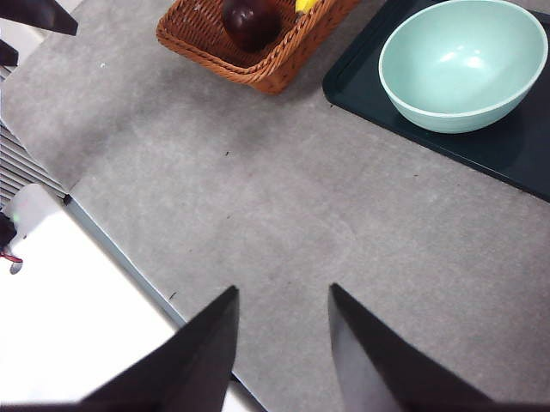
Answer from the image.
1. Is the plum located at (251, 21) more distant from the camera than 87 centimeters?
nope
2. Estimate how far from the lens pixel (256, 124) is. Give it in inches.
17 inches
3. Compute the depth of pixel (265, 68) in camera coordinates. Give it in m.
0.37 meters
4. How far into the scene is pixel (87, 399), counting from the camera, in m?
0.07 meters
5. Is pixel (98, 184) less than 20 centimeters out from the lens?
nope
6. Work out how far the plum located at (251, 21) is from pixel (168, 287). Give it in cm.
30 centimeters
